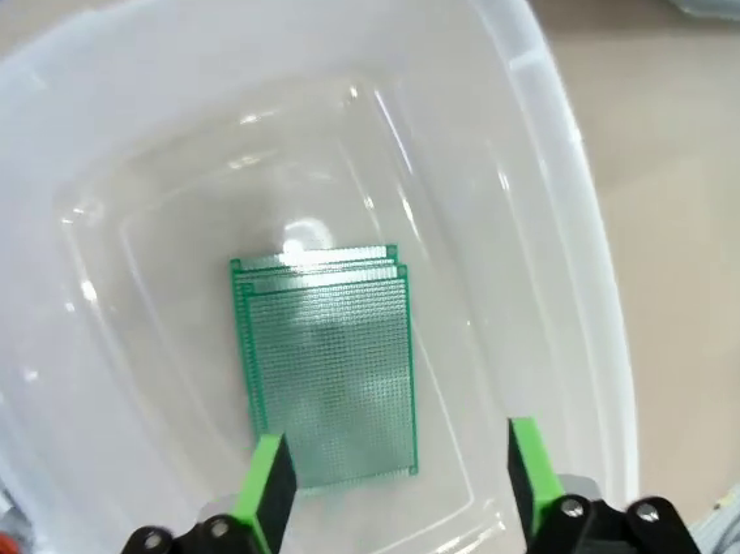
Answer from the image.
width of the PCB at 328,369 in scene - 8.7 cm
